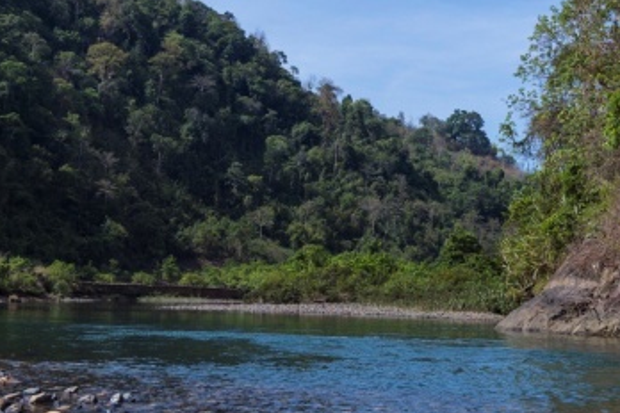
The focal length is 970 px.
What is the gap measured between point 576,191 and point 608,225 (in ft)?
21.4

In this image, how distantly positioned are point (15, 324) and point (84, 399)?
62.9ft

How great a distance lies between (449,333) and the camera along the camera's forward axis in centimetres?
3187

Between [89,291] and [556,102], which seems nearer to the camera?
[556,102]

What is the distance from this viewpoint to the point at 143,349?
23.3m

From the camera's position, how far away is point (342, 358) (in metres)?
21.7

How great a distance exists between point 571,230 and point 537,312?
646 centimetres

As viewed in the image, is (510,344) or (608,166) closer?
(510,344)

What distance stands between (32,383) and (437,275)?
135ft

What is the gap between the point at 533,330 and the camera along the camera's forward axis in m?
31.3

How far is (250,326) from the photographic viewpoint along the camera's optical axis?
3662 cm

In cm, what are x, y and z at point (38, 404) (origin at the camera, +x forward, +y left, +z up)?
(1274, 341, -248)

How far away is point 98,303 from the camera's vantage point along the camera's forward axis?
59270 mm

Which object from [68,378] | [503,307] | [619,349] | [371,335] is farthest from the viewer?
[503,307]

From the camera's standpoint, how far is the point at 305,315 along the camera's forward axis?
48745 mm

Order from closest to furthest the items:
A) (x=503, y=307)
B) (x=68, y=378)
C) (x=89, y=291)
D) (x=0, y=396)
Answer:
(x=0, y=396) < (x=68, y=378) < (x=503, y=307) < (x=89, y=291)

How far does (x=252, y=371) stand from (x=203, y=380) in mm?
1889

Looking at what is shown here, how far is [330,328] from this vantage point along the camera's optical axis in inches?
1420

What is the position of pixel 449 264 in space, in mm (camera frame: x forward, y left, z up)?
(58566, -8440, -3454)

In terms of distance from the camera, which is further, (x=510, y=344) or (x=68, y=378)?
(x=510, y=344)

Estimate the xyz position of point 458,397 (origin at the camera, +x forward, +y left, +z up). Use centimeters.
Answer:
(1463, -222, -283)

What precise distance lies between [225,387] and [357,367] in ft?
14.3

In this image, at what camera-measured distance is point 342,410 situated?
13.3 meters
